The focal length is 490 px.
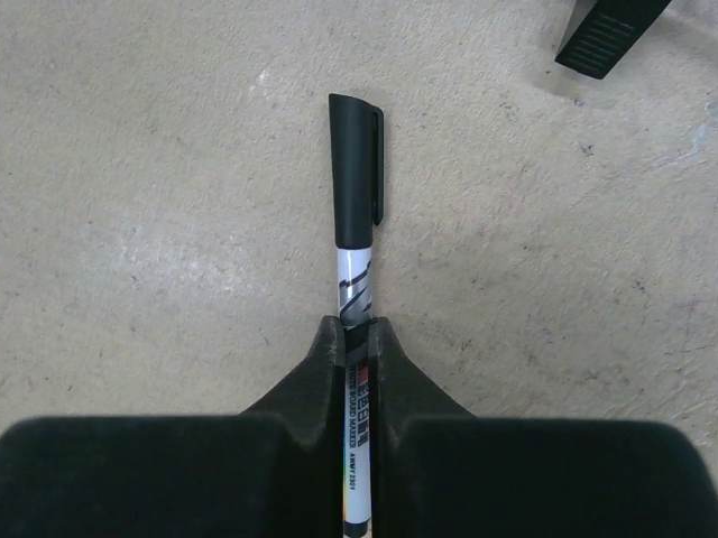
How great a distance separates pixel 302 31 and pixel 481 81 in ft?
0.17

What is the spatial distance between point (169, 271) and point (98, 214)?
0.03 metres

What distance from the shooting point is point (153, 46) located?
14.0 cm

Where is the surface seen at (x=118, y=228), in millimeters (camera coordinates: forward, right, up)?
(155, -76, 13)

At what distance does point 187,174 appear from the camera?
0.485 feet

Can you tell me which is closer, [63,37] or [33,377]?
[63,37]

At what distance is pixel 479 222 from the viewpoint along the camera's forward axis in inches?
5.56

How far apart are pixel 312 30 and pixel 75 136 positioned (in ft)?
0.26

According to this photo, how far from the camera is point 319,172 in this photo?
14.3cm

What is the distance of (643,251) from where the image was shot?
138mm

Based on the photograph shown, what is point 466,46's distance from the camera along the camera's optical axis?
13.0 cm

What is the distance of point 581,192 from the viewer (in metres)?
0.14

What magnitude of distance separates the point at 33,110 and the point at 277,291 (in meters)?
0.09

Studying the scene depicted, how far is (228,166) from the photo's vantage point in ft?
0.48

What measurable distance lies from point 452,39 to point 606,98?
0.04 m

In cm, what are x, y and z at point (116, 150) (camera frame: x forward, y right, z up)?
(14.8, -7.4, 3.6)

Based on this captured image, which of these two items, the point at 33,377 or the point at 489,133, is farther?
the point at 33,377

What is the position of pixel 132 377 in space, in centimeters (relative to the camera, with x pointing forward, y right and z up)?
(16.8, -7.8, -3.7)

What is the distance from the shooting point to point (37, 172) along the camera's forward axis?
0.15 meters

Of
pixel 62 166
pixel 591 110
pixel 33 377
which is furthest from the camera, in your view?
pixel 33 377

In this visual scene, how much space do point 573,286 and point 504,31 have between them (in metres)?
0.07

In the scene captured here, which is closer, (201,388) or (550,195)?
(550,195)

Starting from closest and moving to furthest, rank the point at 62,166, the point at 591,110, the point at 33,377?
the point at 591,110, the point at 62,166, the point at 33,377
